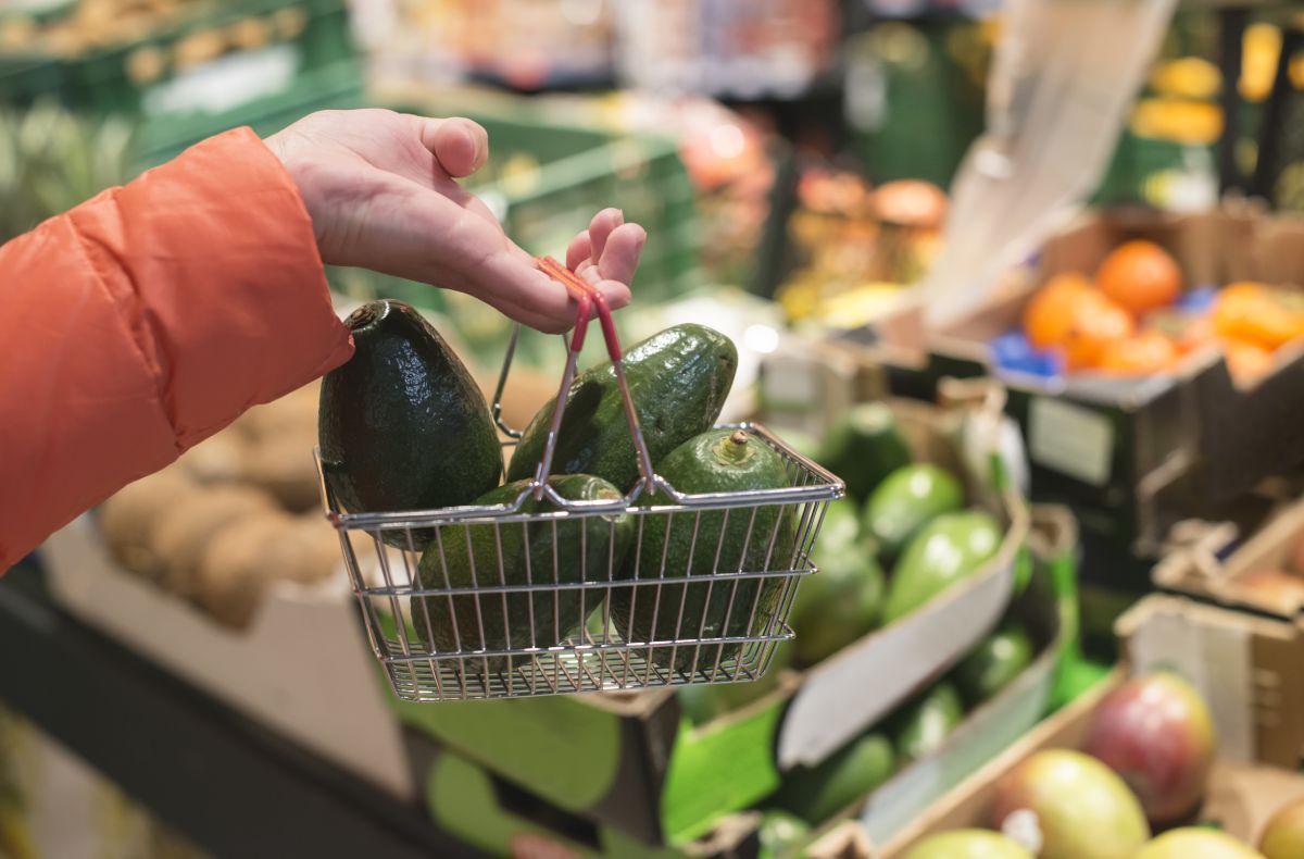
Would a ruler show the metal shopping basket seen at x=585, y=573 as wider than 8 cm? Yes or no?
yes
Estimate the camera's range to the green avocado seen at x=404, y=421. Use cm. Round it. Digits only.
72
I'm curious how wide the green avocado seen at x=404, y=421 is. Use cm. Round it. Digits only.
7
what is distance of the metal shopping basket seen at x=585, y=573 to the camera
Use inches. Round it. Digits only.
28
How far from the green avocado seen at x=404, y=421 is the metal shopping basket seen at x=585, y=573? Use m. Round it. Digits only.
0.10
